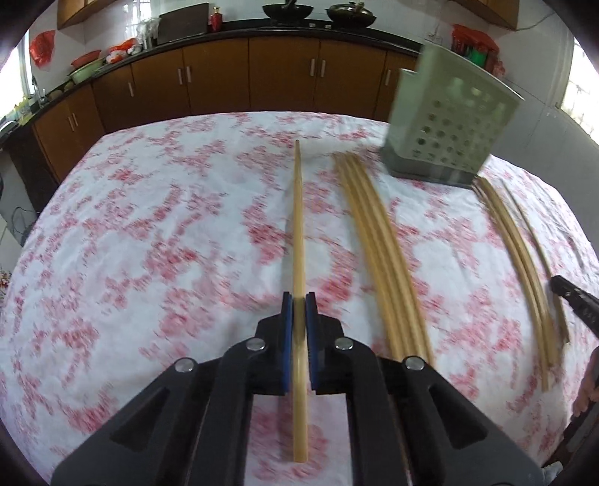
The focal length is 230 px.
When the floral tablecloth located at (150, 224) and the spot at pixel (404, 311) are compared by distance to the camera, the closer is the spot at pixel (404, 311).
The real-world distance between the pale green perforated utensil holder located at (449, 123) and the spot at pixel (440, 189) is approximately 79 millimetres.
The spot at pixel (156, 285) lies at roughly 131 millimetres from the camera.
